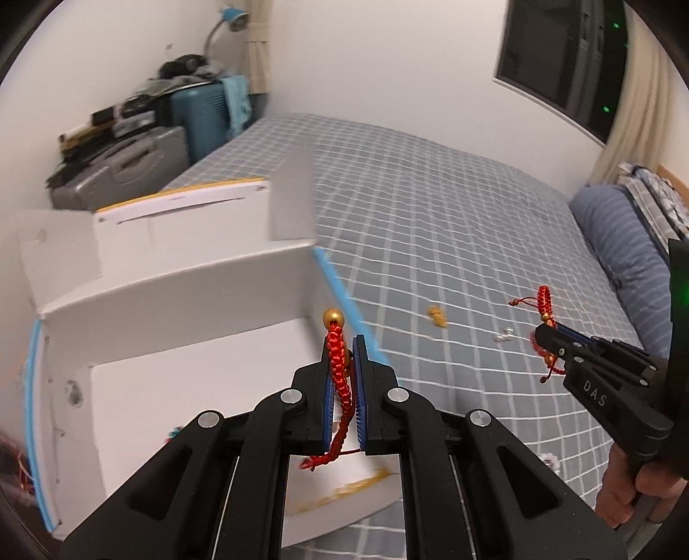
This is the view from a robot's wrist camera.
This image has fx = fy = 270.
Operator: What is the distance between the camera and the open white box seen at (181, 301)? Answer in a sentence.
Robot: I'd say 23 centimetres.
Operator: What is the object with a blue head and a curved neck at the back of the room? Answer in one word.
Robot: Lamp
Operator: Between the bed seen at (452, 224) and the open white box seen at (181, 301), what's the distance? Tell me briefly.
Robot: Around 61 centimetres, point to point.
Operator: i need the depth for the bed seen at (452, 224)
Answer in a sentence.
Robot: I'd say 61 centimetres.
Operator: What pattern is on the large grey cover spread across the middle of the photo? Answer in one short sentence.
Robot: It has a grid of pale lines on grey.
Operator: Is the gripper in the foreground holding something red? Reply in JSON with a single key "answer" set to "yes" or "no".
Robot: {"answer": "yes"}
